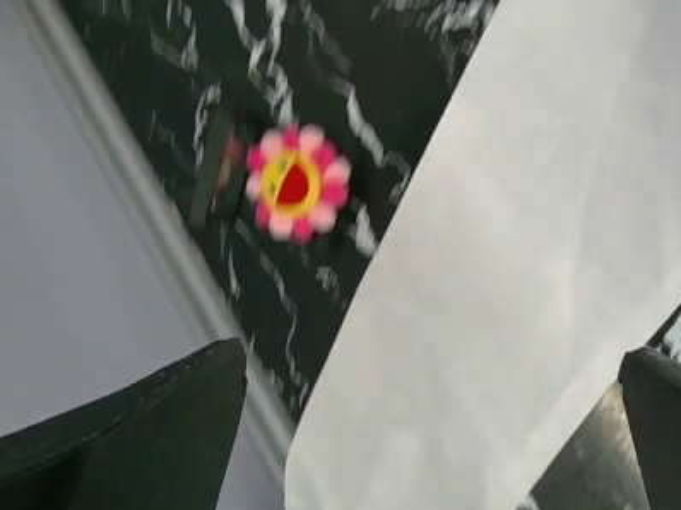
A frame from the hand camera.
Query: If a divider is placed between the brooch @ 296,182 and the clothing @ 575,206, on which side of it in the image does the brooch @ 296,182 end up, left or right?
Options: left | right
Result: left
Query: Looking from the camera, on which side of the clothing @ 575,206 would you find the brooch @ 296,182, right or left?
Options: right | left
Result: left
